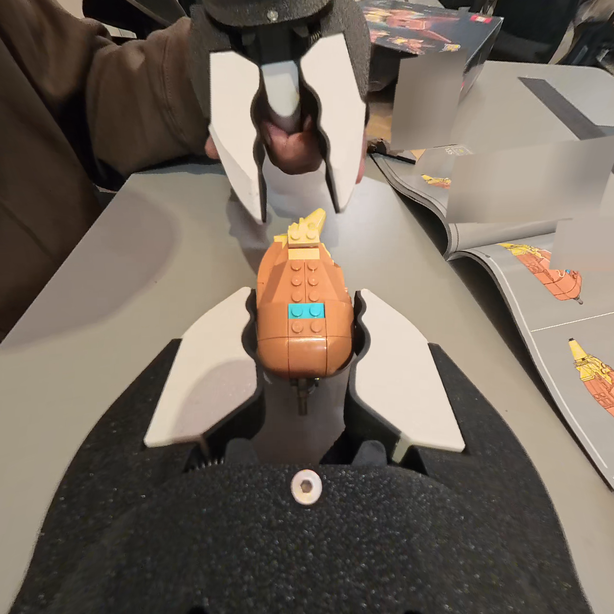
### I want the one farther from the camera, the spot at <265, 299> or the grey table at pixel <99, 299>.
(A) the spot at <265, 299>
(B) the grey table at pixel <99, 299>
(B)

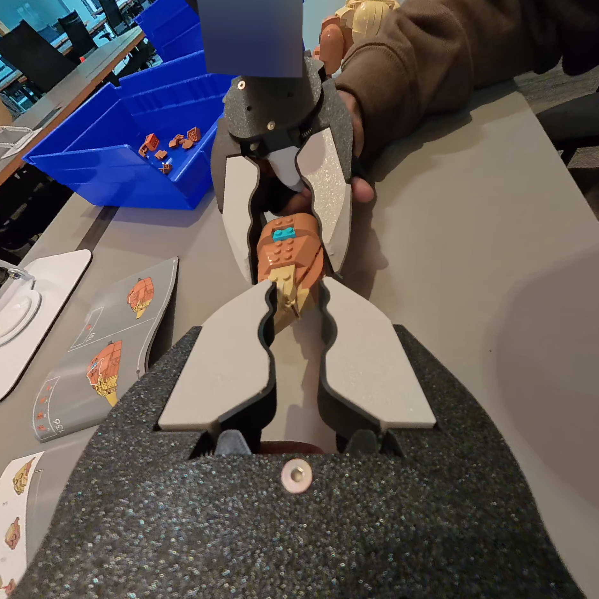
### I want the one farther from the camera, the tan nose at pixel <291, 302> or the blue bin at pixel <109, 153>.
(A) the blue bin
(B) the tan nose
(A)

